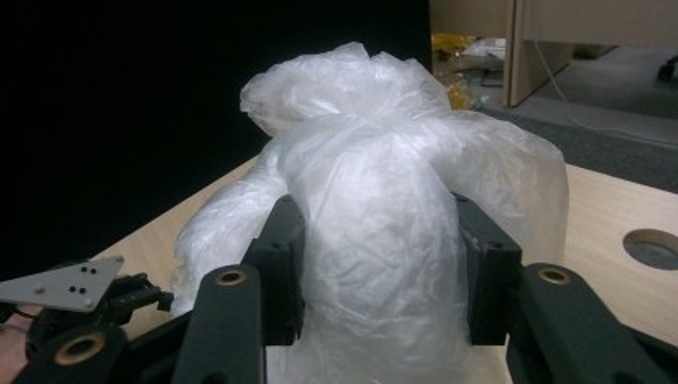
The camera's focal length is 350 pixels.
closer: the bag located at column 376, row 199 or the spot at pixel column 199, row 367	the spot at pixel column 199, row 367
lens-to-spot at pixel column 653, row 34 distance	1177 millimeters
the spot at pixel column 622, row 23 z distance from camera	1218 millimeters
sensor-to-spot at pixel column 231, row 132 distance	1257 millimeters
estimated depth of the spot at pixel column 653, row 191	372 millimeters
